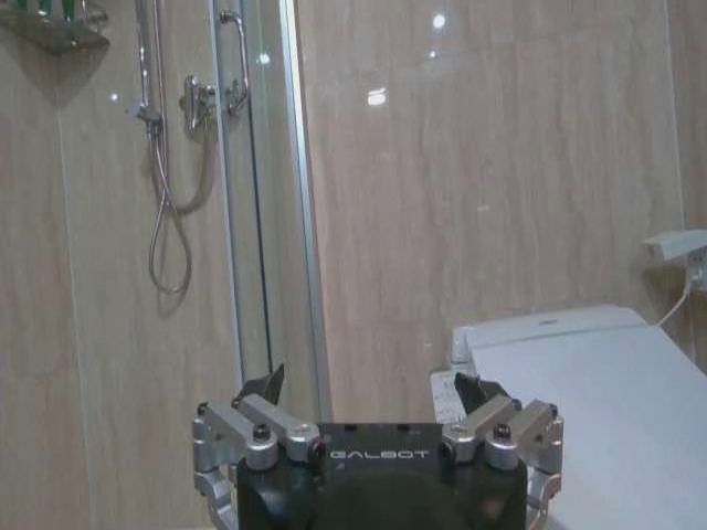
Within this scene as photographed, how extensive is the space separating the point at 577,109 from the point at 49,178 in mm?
1671

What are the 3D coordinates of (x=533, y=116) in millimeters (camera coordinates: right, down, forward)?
(519, -335, 1039)

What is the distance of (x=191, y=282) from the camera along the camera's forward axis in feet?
3.830

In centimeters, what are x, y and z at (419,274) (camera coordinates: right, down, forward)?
(18.9, 1.1, 106.4)

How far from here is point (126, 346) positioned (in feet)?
3.918

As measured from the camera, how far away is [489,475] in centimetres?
11.6

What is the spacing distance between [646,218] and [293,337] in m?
1.002

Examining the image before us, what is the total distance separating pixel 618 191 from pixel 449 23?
607mm

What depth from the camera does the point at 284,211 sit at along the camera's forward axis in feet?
3.316

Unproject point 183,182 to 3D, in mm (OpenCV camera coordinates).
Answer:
(-565, -214, 1181)

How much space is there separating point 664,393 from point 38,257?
1645mm

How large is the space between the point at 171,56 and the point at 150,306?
2.065 ft

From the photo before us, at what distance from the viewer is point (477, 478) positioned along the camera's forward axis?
0.114m

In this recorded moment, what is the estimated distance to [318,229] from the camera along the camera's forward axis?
1.116 m

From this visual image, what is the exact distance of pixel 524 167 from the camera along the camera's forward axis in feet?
3.402

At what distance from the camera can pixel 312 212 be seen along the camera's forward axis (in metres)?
1.113

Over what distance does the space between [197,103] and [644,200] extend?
1322 millimetres

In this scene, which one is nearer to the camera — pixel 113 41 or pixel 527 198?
pixel 527 198

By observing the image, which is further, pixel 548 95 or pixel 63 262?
pixel 63 262

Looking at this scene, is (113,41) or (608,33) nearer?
(608,33)

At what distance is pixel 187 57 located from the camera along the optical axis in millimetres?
1191
